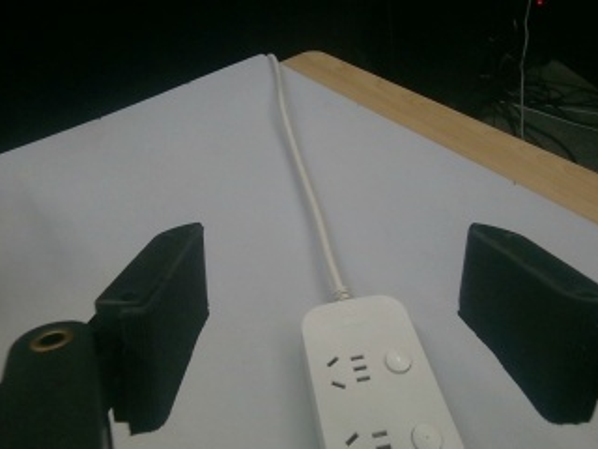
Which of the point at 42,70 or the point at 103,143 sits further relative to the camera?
the point at 42,70

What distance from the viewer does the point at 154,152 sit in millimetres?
432

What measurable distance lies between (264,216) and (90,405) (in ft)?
1.026

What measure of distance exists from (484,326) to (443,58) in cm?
156.5

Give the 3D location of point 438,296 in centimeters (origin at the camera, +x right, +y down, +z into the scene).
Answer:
(10.1, 5.2, 29.7)

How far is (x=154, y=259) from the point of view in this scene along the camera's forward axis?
80mm

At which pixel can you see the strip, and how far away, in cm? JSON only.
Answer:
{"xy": [374, 375], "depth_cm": 22.6}

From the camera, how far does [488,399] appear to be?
0.246 metres

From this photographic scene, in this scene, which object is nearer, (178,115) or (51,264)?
(51,264)

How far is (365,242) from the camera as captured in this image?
0.335 meters

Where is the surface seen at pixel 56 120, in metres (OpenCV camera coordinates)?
(-0.319, -0.137, 0.523)

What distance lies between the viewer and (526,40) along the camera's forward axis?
173.7 cm

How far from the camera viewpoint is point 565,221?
343 millimetres

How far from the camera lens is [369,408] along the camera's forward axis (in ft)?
0.700

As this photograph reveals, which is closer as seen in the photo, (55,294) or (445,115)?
(55,294)

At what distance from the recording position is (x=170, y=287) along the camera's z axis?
0.073 m

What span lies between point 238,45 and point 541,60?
1781 millimetres

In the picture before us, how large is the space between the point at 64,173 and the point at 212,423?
1.012 ft
